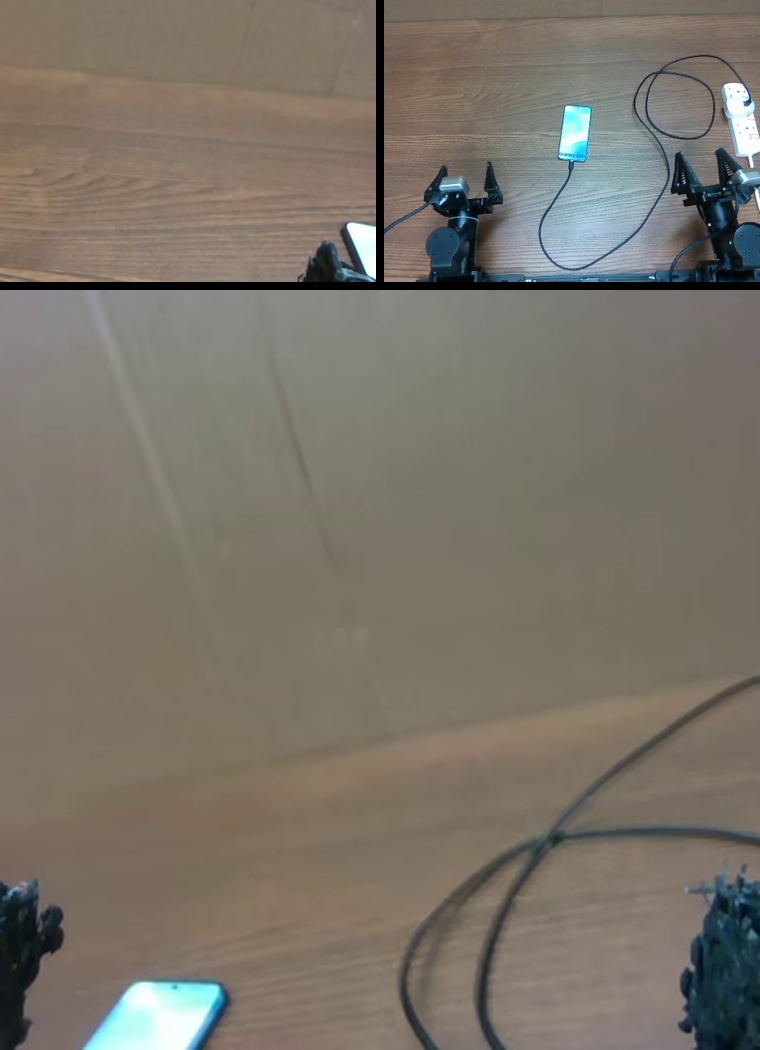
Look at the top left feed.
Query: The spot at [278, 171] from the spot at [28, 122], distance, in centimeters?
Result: 28.4 centimeters
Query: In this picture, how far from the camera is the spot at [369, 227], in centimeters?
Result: 39.0 centimeters
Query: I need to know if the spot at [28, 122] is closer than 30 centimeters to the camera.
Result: no
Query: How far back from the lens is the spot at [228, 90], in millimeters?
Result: 621 millimeters
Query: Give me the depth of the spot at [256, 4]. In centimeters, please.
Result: 58.7 centimeters
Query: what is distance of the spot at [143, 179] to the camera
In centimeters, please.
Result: 40.1 centimeters
